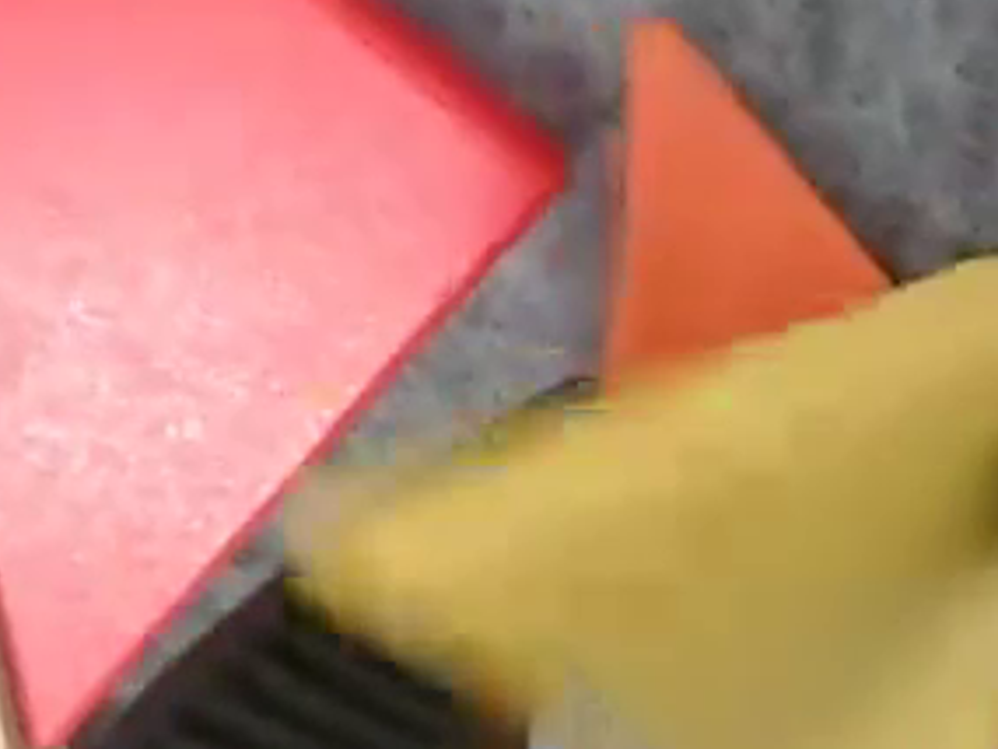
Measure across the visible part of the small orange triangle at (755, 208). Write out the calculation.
True size ≈ 1.8 cm
Edges: (613, 199), (837, 214)
Apparent size = sqrt((837 - 613)^2 + (214 - 199)^2) = 225 px
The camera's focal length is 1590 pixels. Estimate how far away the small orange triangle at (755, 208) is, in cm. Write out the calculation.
Distance = focal length * true size / apparent size = 1590 * 1.8 / 225 = 12.7 cm
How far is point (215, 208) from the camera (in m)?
0.122
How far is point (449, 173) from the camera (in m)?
0.120
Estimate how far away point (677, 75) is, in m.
0.125
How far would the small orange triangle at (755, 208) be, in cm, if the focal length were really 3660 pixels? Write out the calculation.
Distance = focal length * true size / apparent size = 3660 * 1.8 / 225 = 29.3 cm
